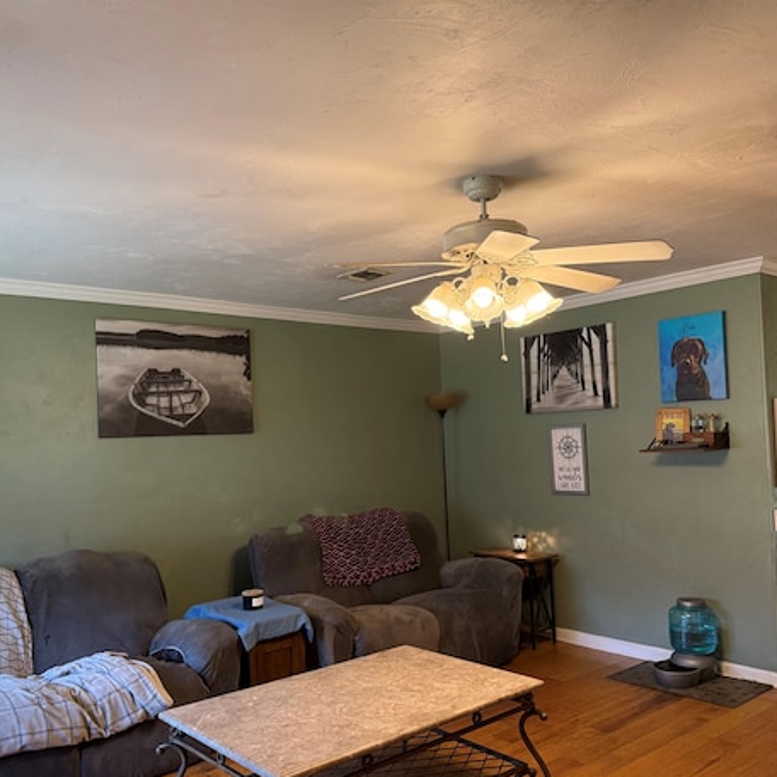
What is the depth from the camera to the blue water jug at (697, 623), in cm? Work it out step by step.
Opposite edges: (694, 597), (694, 656)
Real size across the line of sight ≈ 33.9 cm
Apparent size = 656 - 597 = 59 px
Focal length ≈ 780 px
Depth = focal length · real size / apparent size = 780 · 33.9 / 59 = 448.2 cm
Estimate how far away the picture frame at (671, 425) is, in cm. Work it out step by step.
Opposite edges: (673, 406), (673, 443)
Real size across the line of sight ≈ 22.0 cm
Apparent size = 443 - 406 = 37 px
Depth = focal length · real size / apparent size = 780 · 22.0 / 37 = 463.8 cm
